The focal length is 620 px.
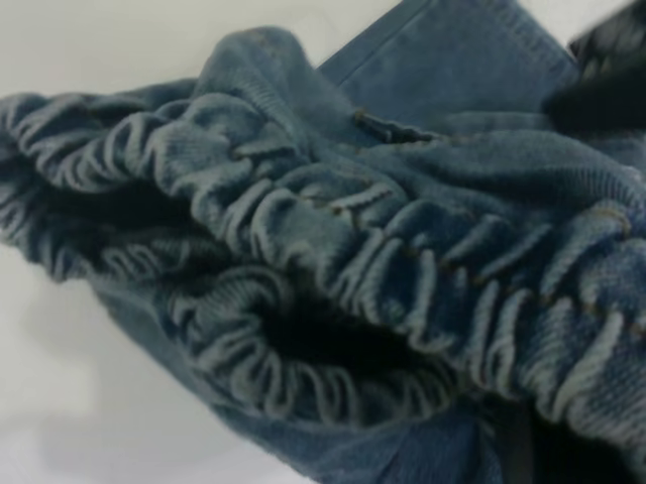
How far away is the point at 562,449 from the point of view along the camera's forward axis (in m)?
0.089

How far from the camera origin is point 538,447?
3.54 inches

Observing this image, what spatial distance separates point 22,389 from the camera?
362mm

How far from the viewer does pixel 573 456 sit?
0.287ft

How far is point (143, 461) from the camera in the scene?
370 mm

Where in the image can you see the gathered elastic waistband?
(333, 261)

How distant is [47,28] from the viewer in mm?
330

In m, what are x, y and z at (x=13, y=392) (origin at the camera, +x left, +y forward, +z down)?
(0.183, 0.361, 0.083)

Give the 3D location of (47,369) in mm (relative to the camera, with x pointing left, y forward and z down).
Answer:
(167, 369, 71)

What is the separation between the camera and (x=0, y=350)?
36.1 centimetres

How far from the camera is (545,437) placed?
3.64 inches
